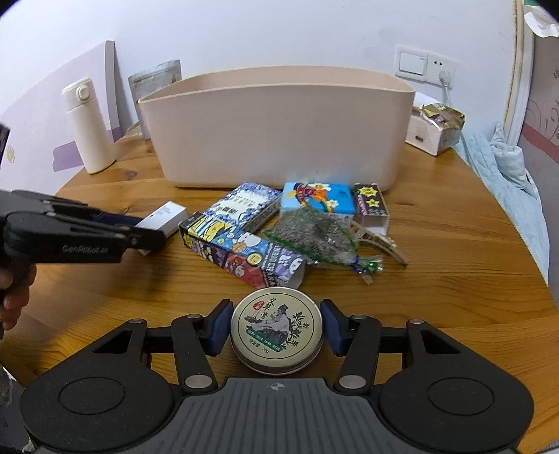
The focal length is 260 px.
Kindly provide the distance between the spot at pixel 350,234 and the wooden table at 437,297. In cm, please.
~9 cm.

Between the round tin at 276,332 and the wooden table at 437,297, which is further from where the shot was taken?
The wooden table.

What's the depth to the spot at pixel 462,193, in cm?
~27 cm.

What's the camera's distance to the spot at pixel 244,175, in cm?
~27 cm.

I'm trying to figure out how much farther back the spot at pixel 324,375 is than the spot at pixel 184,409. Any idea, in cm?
~9 cm.

